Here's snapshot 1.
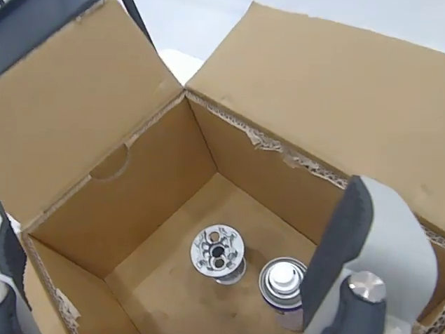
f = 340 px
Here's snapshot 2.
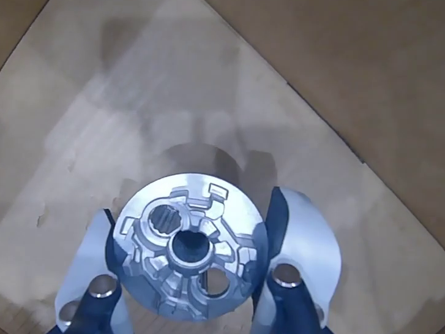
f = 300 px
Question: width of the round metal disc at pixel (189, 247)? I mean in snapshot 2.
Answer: 2.1 in

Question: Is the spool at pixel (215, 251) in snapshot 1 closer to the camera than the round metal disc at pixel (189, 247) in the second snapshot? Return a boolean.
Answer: false

